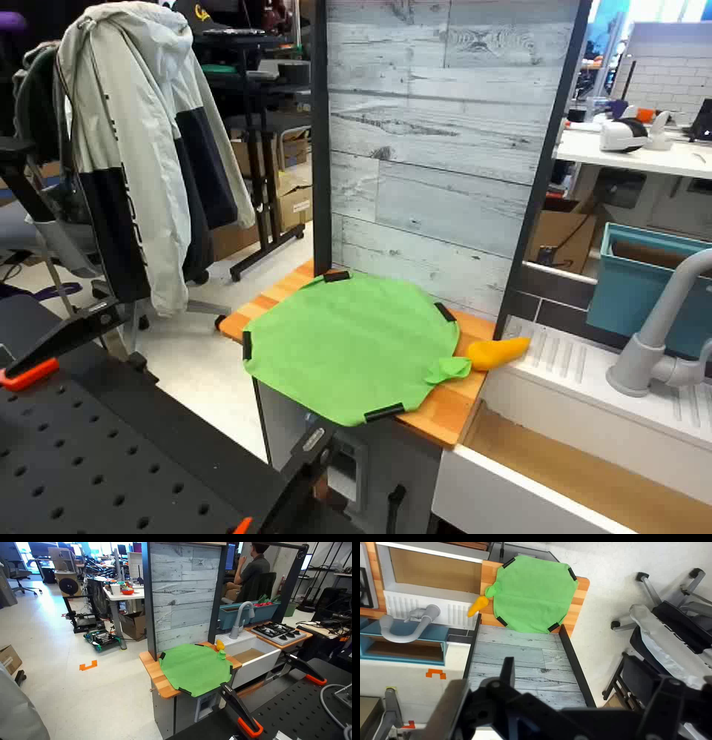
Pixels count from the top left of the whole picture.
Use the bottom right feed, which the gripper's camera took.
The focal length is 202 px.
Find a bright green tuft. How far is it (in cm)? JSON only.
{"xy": [491, 591], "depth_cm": 73.8}
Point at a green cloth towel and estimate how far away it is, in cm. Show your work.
Position in the image: (536, 594)
Endpoints: (493, 582), (569, 606)
Size in the image = √((569 − 493)² + (606 − 582)²) = 80 px
True size ≈ 29.9 cm
Distance = focal length × true size ÷ size in the image = 202 × 29.9 ÷ 80 = 75.5 cm
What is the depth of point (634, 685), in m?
0.14
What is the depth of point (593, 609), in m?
1.43
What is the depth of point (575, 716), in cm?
9.1
